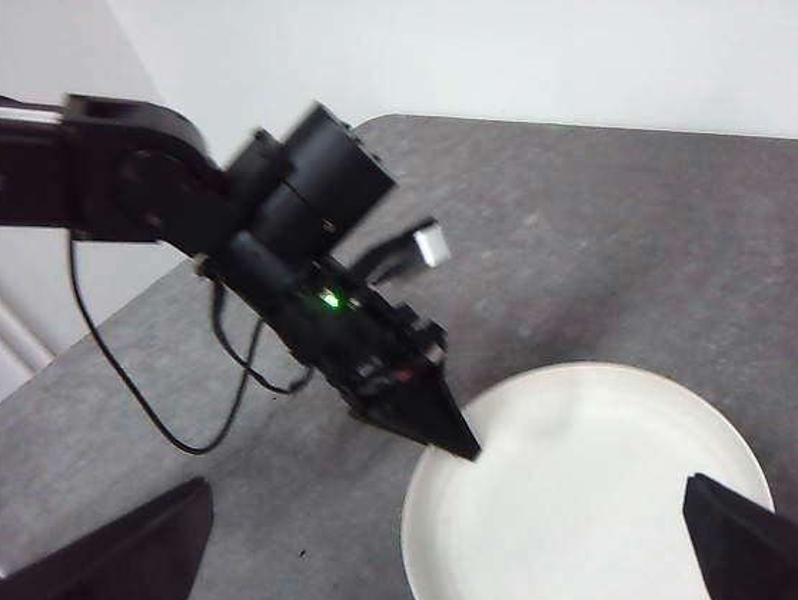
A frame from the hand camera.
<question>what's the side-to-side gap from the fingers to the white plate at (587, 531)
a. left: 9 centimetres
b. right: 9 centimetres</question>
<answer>b.</answer>
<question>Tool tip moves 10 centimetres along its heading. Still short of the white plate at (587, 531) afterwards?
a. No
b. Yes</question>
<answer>b.</answer>
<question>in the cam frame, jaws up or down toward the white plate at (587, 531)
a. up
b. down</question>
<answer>b.</answer>
